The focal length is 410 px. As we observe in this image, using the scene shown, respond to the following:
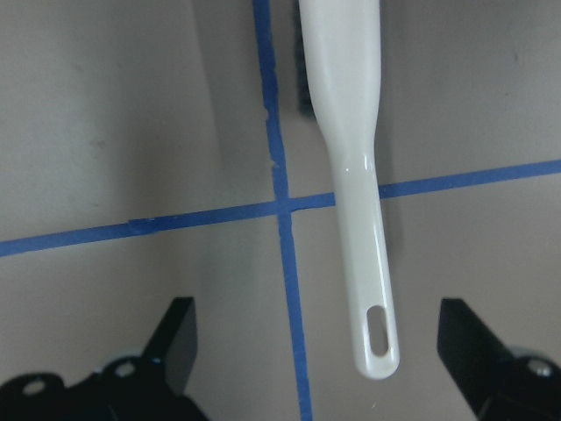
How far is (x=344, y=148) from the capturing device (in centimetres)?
21.4

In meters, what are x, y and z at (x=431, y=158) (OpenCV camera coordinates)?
(0.099, -0.035, 0.281)

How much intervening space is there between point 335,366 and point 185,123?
21.4cm

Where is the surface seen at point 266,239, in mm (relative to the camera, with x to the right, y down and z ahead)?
(-15, 21, 284)

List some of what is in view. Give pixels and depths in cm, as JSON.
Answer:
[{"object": "brush handle", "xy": [366, 254], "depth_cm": 21.4}]

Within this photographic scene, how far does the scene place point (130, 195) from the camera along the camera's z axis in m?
0.264

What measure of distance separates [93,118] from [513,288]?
1.068 ft

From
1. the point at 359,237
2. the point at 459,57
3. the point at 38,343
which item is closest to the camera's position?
the point at 359,237

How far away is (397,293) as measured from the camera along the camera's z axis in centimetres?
30.9

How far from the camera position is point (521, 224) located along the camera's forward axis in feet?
1.002

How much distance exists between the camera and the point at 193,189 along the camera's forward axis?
0.268m

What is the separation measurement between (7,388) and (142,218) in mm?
180

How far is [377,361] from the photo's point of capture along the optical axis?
219 mm

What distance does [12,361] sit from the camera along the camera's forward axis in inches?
11.36

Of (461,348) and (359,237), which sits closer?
(461,348)

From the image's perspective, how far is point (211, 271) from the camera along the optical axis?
286 millimetres

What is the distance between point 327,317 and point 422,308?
7.4 cm

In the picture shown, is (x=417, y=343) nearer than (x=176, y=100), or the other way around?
(x=176, y=100)
